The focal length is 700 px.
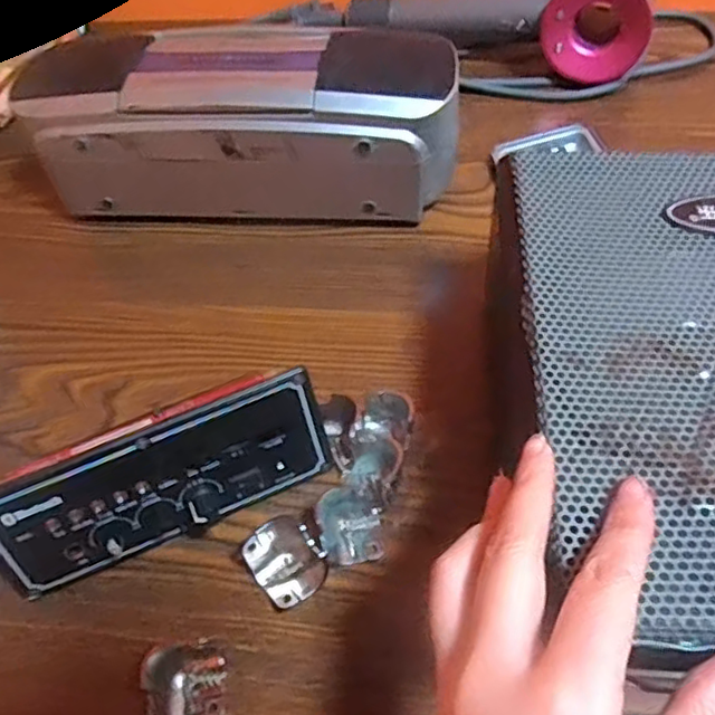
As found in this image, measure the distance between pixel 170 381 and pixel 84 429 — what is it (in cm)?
5.2

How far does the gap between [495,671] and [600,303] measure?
0.495ft

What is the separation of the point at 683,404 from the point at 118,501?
232mm

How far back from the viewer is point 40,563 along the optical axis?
12.16 inches

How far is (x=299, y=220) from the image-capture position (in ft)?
1.54

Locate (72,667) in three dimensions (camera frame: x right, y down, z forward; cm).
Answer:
(-12.3, 13.3, 30.1)

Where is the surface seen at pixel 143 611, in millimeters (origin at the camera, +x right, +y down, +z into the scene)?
(-96, 114, 315)

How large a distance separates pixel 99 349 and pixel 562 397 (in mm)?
280

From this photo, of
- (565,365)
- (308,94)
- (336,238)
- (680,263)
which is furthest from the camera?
(336,238)

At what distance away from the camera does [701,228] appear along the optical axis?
0.975 ft

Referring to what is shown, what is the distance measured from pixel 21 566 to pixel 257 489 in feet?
0.35

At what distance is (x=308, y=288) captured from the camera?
439mm

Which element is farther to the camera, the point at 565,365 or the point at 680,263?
the point at 680,263

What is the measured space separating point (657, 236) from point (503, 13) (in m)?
0.33

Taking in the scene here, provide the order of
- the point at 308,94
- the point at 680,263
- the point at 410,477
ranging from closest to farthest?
the point at 680,263 < the point at 410,477 < the point at 308,94

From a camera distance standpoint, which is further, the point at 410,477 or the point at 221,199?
the point at 221,199

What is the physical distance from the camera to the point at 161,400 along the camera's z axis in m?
0.39

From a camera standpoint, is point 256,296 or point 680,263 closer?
point 680,263

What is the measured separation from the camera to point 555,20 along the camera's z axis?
20.52 inches

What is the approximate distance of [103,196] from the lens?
46.6 centimetres

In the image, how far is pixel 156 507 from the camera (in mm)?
320

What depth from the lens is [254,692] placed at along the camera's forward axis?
0.29m

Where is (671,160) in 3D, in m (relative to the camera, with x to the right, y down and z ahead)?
(0.146, -0.091, 0.325)
